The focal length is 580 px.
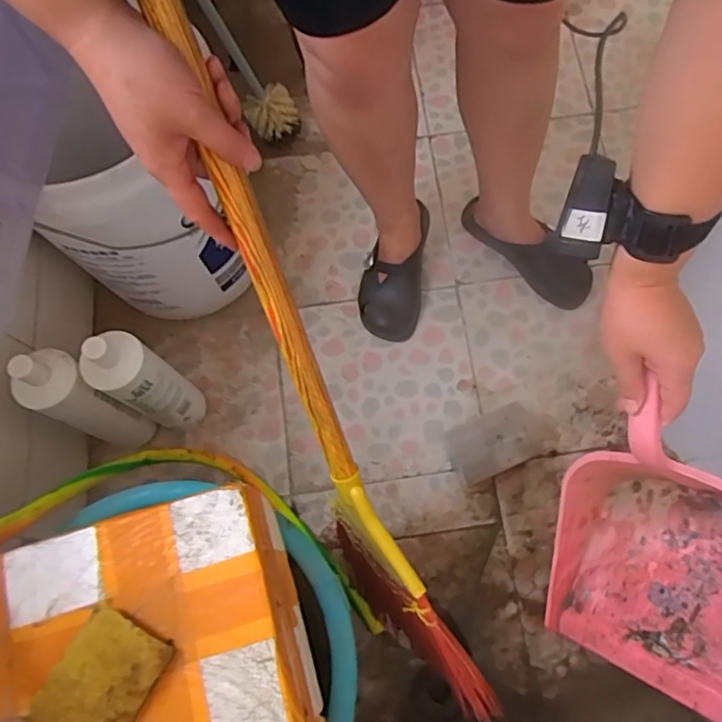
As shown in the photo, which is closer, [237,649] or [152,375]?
[237,649]

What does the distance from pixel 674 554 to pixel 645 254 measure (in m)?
0.341

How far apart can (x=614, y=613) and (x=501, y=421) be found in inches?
11.79

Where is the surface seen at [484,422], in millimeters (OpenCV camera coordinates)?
(183, 91, 826)

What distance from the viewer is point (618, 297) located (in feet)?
1.376

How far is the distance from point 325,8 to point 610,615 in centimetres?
67.4

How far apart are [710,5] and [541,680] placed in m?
0.772

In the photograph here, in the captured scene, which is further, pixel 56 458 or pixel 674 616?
pixel 56 458

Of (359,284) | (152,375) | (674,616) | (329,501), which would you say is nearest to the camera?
(674,616)

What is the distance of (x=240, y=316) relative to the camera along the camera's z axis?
96.4 cm

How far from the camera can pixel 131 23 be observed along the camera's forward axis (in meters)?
0.342

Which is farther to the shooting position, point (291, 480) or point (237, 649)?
point (291, 480)

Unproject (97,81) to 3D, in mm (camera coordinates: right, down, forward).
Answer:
(-148, -159, 353)

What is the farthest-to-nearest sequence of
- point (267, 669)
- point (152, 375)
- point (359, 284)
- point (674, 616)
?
point (359, 284) → point (152, 375) → point (674, 616) → point (267, 669)

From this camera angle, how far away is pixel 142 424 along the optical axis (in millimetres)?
886

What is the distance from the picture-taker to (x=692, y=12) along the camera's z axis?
0.301 meters

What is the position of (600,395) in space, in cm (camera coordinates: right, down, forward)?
(38.2, 5.5, 88.0)

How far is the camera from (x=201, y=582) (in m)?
0.436

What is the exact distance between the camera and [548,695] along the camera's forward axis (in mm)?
740

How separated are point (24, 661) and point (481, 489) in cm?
58.7

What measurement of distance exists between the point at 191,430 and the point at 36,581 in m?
0.466

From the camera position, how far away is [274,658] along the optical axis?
1.362ft

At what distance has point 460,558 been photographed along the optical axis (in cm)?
81.4
